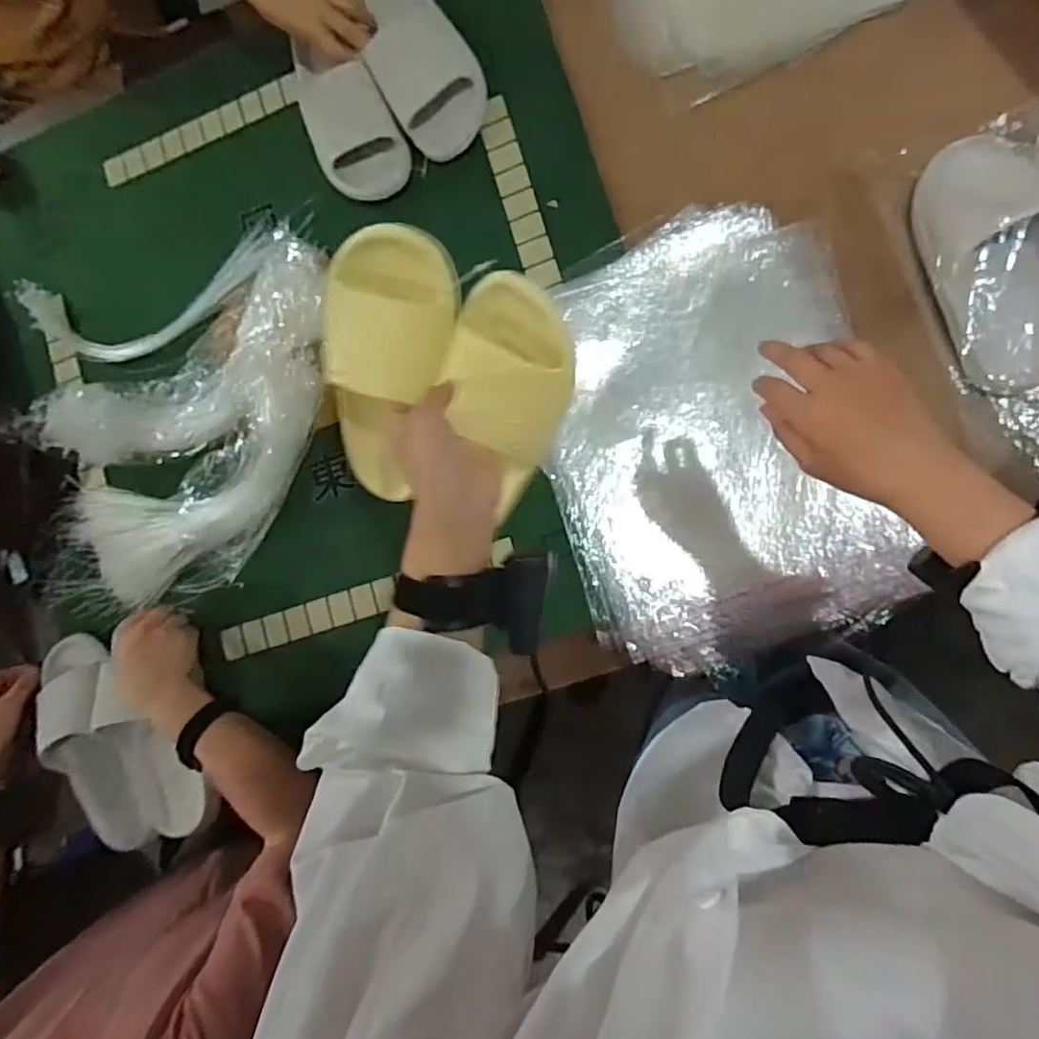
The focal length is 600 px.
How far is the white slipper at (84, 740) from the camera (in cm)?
73.1
